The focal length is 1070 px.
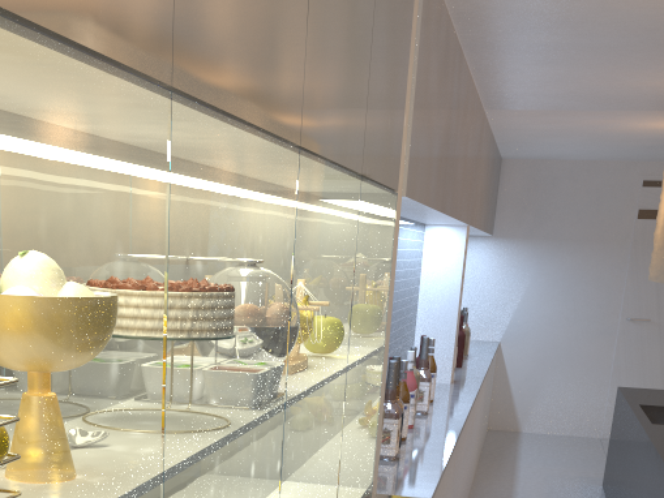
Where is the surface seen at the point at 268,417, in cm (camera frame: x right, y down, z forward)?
(-5, 14, 92)

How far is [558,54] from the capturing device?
2.64 meters

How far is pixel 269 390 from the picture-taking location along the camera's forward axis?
3.00 ft

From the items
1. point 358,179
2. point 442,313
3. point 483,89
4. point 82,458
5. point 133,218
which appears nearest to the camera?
point 82,458

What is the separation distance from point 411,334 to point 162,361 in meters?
2.81

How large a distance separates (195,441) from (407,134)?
1165mm

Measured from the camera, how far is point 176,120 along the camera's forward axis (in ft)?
2.13

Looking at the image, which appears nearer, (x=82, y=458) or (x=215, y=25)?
(x=82, y=458)

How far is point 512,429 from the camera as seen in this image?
5367 mm

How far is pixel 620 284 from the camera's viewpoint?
530 centimetres

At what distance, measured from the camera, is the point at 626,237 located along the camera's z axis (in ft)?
17.4

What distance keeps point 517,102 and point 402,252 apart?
69 centimetres

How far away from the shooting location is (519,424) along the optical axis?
17.6 feet

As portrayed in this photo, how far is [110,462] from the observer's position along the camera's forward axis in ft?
1.81

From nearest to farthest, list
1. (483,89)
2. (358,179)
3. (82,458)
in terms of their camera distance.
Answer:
(82,458), (358,179), (483,89)

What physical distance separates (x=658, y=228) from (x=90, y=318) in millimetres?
3560

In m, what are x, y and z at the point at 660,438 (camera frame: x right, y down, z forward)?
(0.87, 0.50, 2.93)

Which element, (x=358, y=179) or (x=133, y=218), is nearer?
(x=133, y=218)

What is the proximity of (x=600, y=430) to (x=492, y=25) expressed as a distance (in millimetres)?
3360

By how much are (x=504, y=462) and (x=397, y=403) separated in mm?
2502

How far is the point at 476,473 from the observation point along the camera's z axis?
13.9 feet

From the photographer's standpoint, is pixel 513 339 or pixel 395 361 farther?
pixel 513 339

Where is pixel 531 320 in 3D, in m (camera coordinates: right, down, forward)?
(0.94, 0.35, 5.36)
